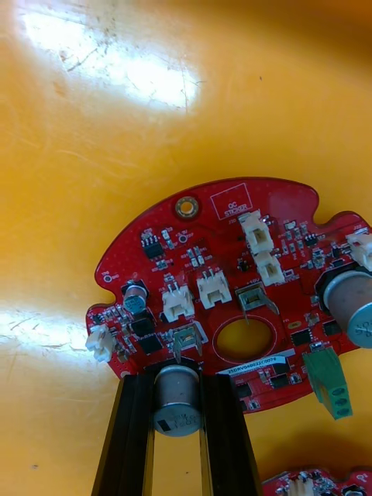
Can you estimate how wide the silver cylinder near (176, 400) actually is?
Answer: About 1.4cm across.
